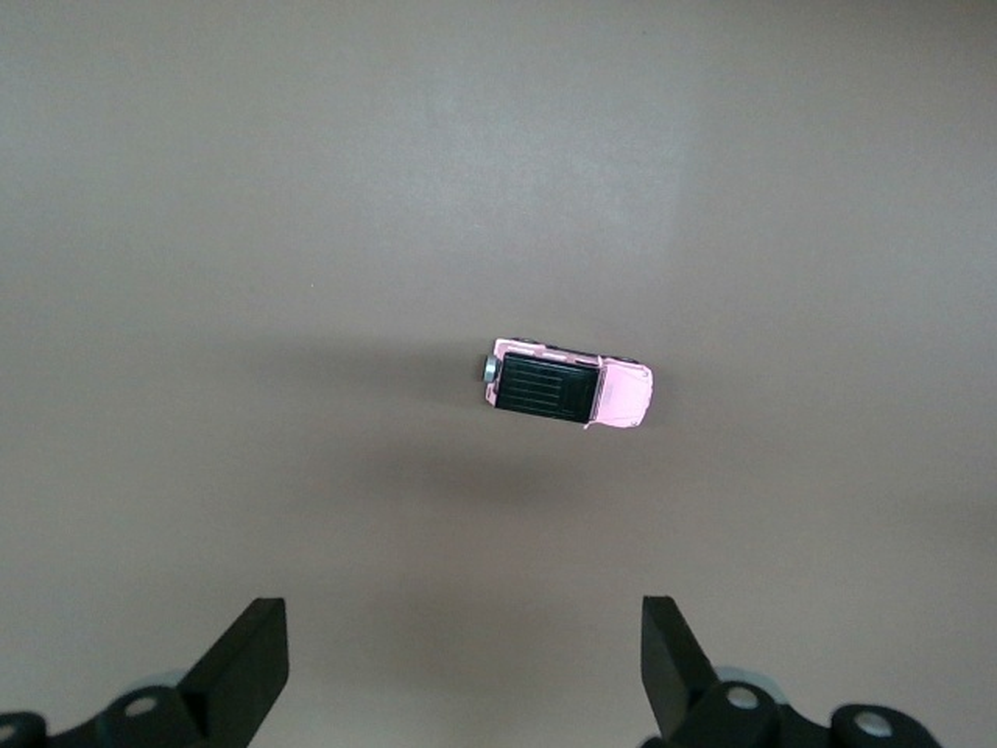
What's the offset between my fingertips and the pink jeep toy seen at [563, 387], per axis of my own frame? (in centimetres)

5.3 centimeters to the right, 3.4 centimeters up, 27.4 centimeters forward.

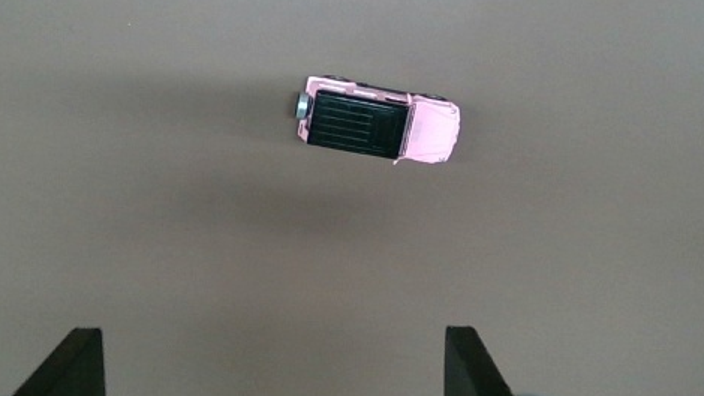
What's the offset between my fingertips and the pink jeep toy seen at [375, 122], per axis of my own frame? (in centimetres)

5.7 centimeters to the right, 3.6 centimeters up, 26.9 centimeters forward.

